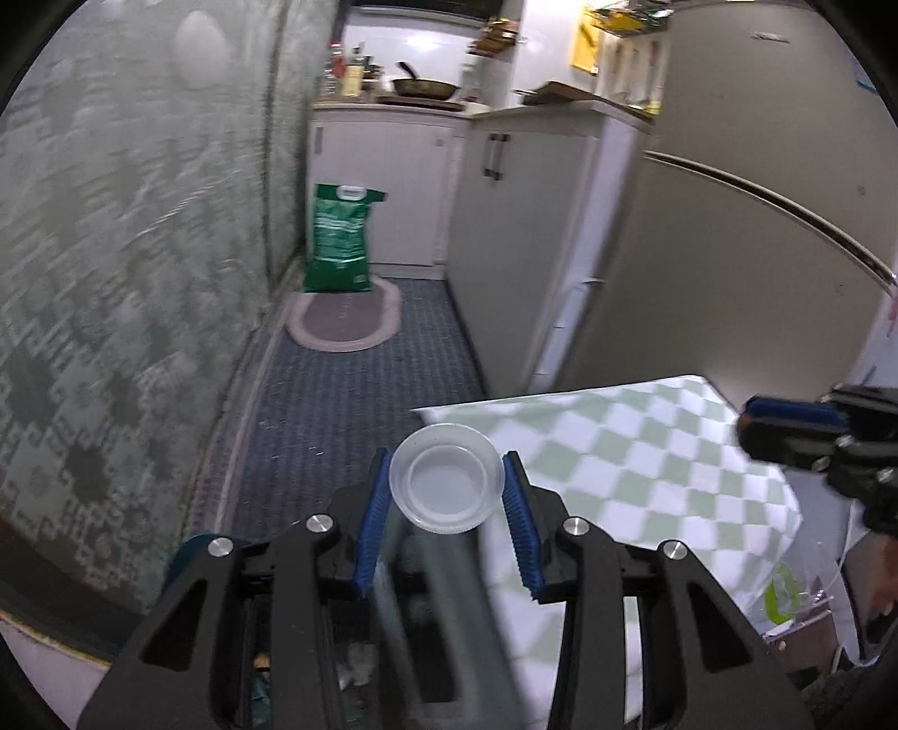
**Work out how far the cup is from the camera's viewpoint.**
I'd estimate 0.120 meters.

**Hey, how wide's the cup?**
My estimate is 0.041 meters.

